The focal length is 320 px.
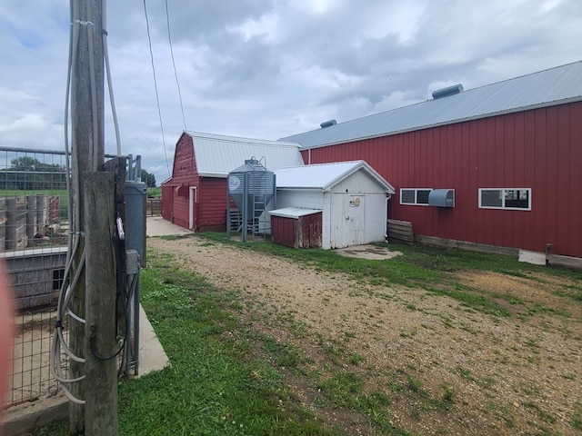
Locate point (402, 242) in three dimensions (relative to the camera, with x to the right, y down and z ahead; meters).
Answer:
(4.54, 1.02, 13.02)

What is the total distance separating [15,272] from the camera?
12.1ft

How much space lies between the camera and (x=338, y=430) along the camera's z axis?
8.11ft

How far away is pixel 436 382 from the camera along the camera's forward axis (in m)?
3.21

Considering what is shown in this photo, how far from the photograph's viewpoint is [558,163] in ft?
30.3

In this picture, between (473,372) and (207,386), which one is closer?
(207,386)

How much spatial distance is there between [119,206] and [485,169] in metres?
11.8

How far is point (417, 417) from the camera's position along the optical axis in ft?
8.79

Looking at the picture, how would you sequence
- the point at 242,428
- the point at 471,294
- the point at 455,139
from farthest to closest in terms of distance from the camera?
the point at 455,139
the point at 471,294
the point at 242,428

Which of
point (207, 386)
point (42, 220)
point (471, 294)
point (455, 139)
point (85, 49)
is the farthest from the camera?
point (455, 139)

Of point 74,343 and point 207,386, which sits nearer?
point 74,343

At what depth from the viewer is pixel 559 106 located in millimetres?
9164

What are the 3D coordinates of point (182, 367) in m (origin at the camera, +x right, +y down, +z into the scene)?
(-1.08, 1.49, 3.17)

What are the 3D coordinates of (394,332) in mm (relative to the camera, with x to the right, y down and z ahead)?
(1408, 1569, 4352)

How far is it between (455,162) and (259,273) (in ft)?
28.1

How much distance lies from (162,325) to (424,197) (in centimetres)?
1129

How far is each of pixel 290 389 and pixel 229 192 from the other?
11082mm

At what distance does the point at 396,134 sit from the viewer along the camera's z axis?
45.6 feet

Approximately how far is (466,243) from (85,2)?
12.1 meters

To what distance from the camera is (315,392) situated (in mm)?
2959

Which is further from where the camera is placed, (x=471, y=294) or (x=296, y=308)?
(x=471, y=294)

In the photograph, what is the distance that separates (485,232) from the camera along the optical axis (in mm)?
10734

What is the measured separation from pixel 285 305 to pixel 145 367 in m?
2.53
